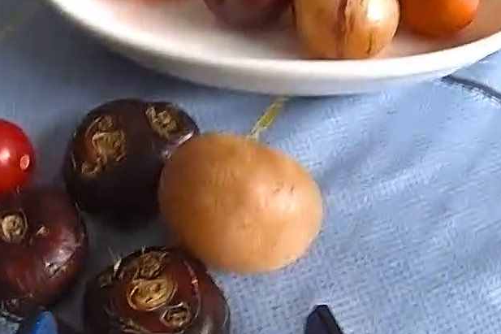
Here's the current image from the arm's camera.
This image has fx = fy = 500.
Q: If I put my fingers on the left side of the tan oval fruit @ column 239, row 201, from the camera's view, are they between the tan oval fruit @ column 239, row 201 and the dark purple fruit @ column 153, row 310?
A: yes
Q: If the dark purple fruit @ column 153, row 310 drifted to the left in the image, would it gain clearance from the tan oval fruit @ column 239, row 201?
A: yes
